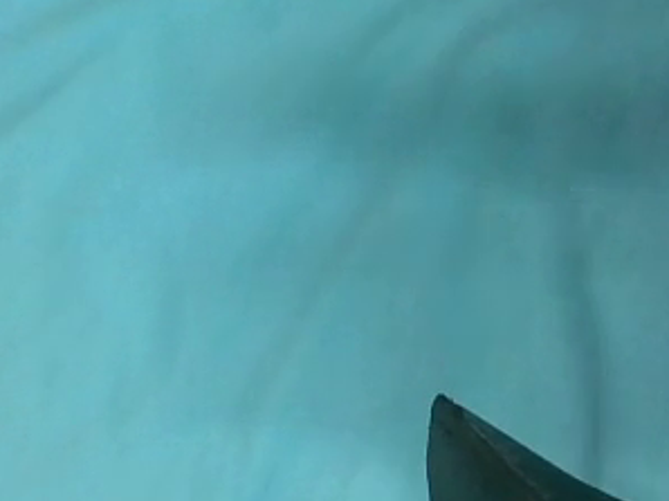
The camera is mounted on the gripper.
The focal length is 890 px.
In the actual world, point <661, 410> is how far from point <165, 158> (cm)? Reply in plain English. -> The real-world distance between point <661, 410> and point <165, 158> is approximately 15.0 centimetres.
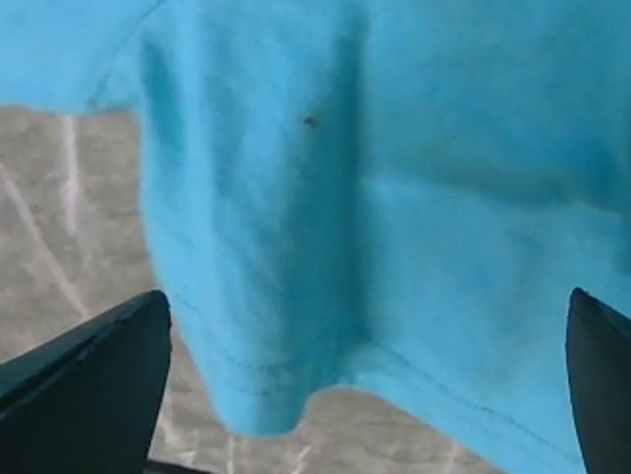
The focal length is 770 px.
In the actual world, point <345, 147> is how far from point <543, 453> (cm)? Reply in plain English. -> The real-world distance between point <345, 147> and point <543, 453> is approximately 9.2 centimetres.
